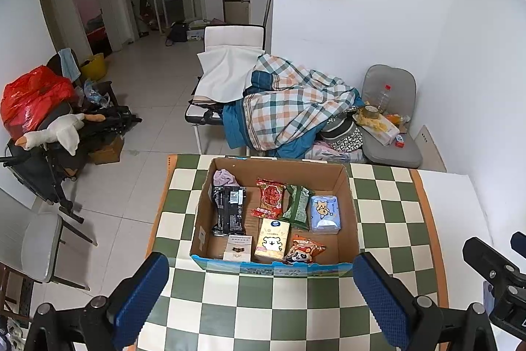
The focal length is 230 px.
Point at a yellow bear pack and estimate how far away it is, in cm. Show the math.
Position in the image: (273, 242)
Endpoints: (258, 236), (286, 242)
Apparent size = sqrt((286 - 258)^2 + (242 - 236)^2) = 29 px
True size ≈ 6.3 cm
Distance = focal length * true size / apparent size = 230 * 6.3 / 29 = 50.0 cm
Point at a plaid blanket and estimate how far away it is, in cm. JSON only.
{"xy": [287, 103], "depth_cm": 106.6}
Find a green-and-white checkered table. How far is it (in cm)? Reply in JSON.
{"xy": [269, 320], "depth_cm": 42.9}
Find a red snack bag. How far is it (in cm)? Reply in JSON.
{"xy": [270, 197], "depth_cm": 55.7}
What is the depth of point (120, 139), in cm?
161.2
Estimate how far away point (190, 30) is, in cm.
276.2
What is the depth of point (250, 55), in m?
1.170
